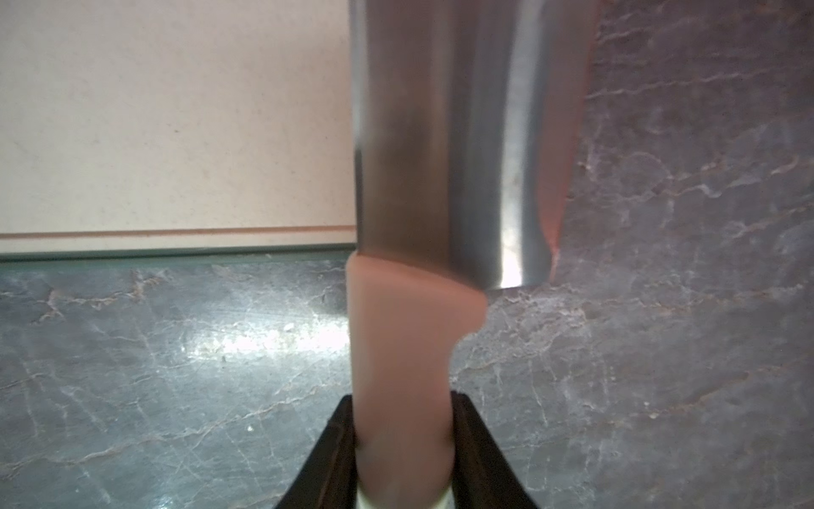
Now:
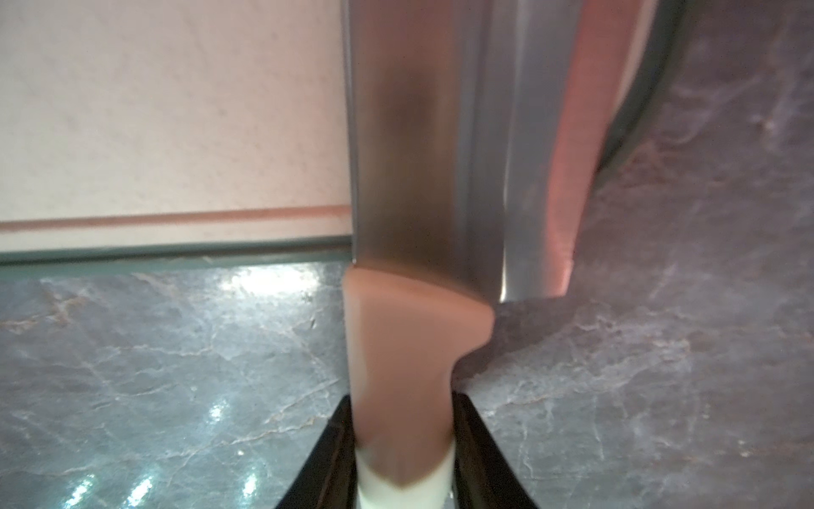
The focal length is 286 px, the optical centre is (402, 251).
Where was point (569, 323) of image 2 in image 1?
[500, 296]
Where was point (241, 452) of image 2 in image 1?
[250, 427]
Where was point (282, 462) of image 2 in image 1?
[284, 438]
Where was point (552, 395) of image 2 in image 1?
[498, 360]
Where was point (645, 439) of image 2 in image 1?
[574, 403]
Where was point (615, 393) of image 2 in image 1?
[543, 357]
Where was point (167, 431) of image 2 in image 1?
[191, 405]
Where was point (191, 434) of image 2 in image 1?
[211, 408]
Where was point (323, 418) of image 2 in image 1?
[323, 387]
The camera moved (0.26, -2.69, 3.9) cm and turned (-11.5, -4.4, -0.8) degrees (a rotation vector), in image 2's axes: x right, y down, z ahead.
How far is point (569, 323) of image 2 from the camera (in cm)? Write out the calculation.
In image 1: (500, 296)
Lens distortion: small
Corrected for the turn = (500, 296) rotated by (11.5, 4.4, 0.8) degrees = (524, 240)
Shift in y = 240 - 323 = -83 px
Pixels from centre = 240 - 251 = -11 px
Depth = (focal length · move down - pixels from centre · move ahead) / shift = (286 · (-2.69) - (-11) · 3.9) / (-83) = (-769.34 - (-42.9)) / (-83) = -726.44 / (-83) = 8.8 cm
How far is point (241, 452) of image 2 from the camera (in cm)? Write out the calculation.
In image 1: (250, 427)
Lens distortion: small, but non-square pixels can throw off triangulation
Depth ≈ 11.4 cm
